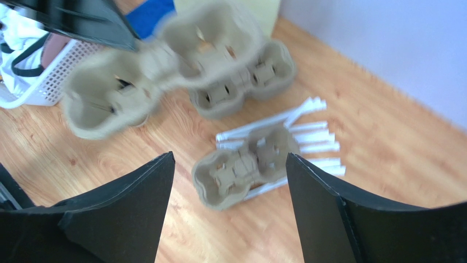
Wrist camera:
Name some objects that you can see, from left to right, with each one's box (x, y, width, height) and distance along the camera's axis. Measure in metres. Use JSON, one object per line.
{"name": "white plastic basket", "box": [0, 39, 103, 70], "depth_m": 0.515}
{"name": "white cloth", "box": [0, 4, 47, 93], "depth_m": 0.536}
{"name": "white plastic stick", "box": [216, 98, 110, 43], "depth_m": 0.513}
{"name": "white plastic stick", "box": [216, 140, 28, 10], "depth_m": 0.507}
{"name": "white plastic stick", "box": [244, 176, 44, 25], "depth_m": 0.479}
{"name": "white plastic stick", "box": [283, 97, 31, 32], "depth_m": 0.513}
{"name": "white plastic stick", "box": [289, 121, 39, 12], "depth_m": 0.505}
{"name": "white plastic stick", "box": [294, 130, 41, 14], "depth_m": 0.497}
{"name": "white plastic stick", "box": [300, 142, 40, 12], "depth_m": 0.490}

